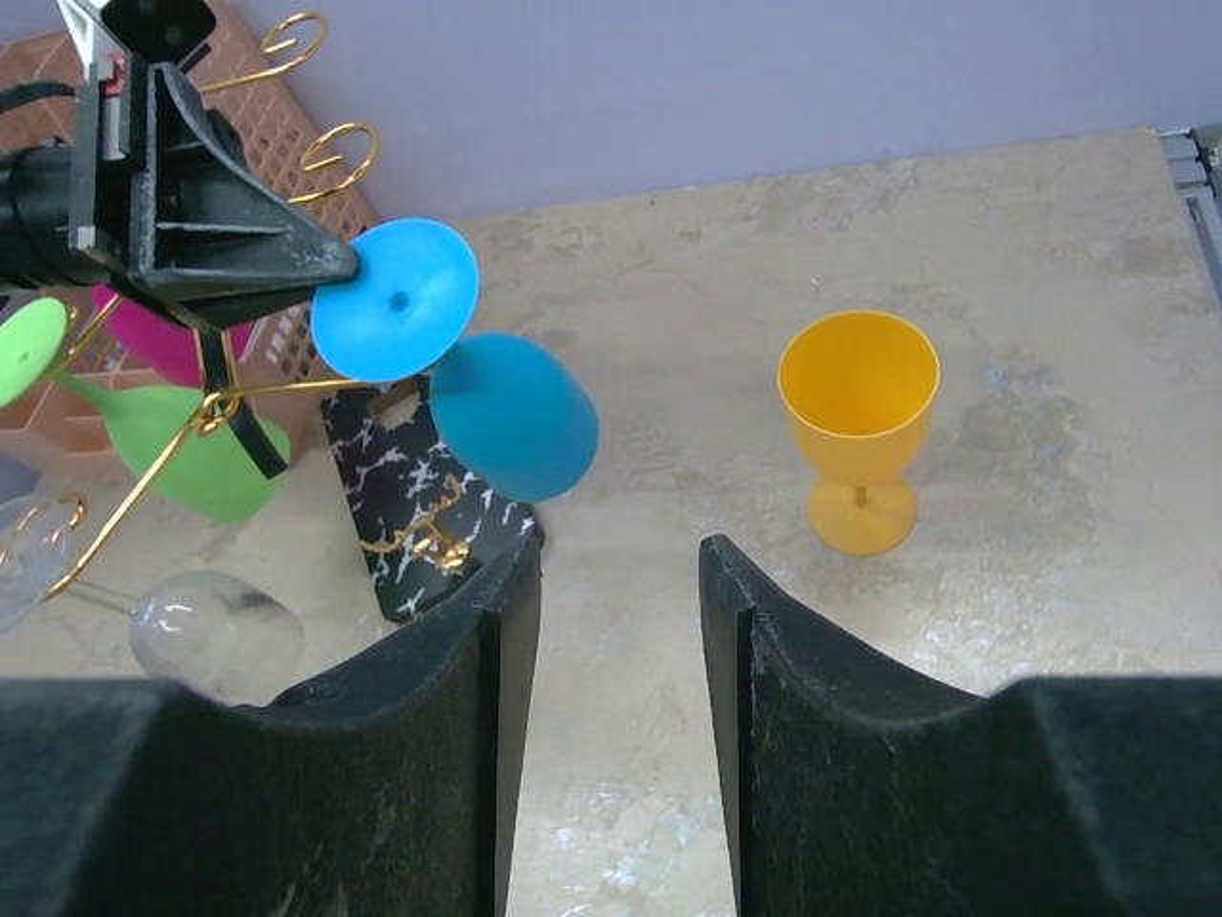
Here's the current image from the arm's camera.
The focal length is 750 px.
the disc at (388, 323) - width = 7 centimeters
the blue cup at (516, 419) range from camera = 37 centimeters
